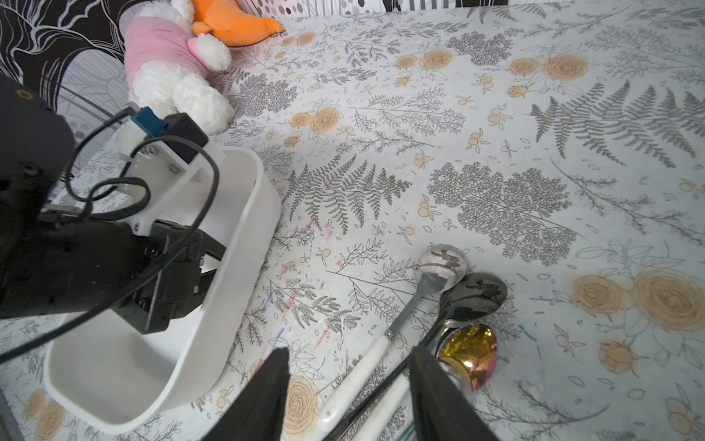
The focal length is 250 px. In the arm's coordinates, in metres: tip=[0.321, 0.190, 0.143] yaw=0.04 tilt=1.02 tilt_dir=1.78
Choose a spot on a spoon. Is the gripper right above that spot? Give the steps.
Spoon: at (444, 264)
Where the gripper would land: (390, 370)
Offset right in the picture ≈ 0.054 m
Offset up in the picture ≈ 0.078 m
Picture right, in the arm's axes = (cos(yaw), sin(yaw)) = (cos(0.04), sin(0.04)) = (0.999, 0.040)
Picture up, in the arm's axes = (-sin(yaw), cos(yaw)) = (-0.040, 0.999)
Move = offset right * picture right + offset up * picture up = 0.054 * (0.999, 0.040) + 0.078 * (-0.040, 0.999) = (0.051, 0.080) m
Goal = tip + move = (0.321, 0.190) + (0.051, 0.080) = (0.372, 0.270) m
Length of the move = sqrt(0.051^2 + 0.080^2) = 0.095 m
Lined up (within 0.02 m)? 0.095 >= 0.02, so no
